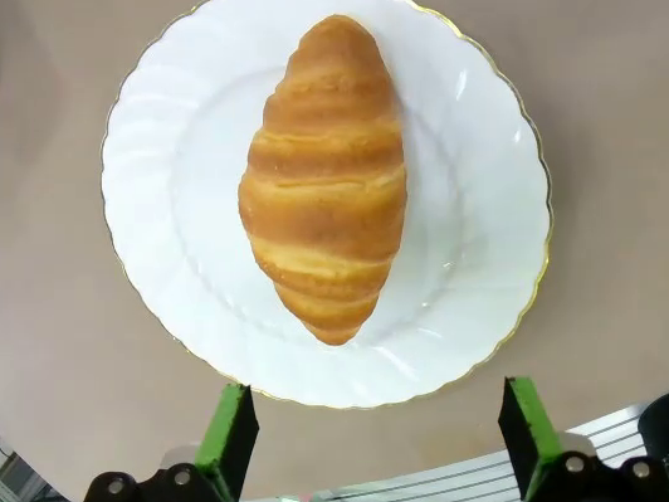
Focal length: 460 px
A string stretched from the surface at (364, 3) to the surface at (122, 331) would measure 25.9 cm.
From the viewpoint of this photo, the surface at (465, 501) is 52.2 cm away.
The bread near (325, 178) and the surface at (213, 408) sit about 22.1 cm from each other.
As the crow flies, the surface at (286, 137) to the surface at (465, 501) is 55.4 cm.
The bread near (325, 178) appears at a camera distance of 15.9 cm.
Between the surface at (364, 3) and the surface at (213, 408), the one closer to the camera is the surface at (364, 3).
